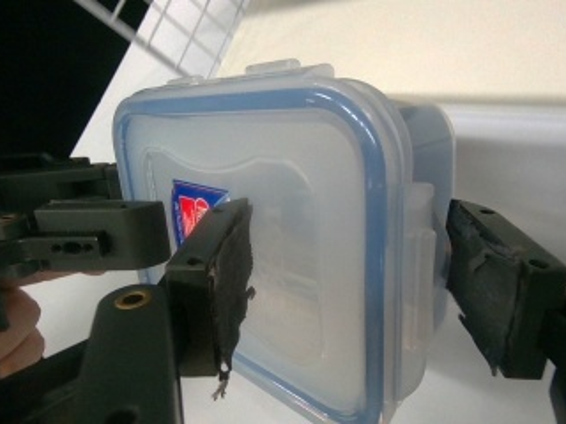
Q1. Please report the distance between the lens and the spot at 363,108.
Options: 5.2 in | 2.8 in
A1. 2.8 in

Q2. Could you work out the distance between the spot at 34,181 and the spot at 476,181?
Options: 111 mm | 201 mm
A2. 201 mm

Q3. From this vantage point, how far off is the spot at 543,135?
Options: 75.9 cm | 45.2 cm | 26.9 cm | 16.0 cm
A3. 16.0 cm

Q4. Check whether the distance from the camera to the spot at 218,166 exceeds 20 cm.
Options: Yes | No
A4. No

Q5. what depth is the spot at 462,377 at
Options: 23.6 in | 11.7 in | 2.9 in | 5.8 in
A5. 5.8 in

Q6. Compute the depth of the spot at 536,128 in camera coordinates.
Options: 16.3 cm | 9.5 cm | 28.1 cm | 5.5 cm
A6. 16.3 cm

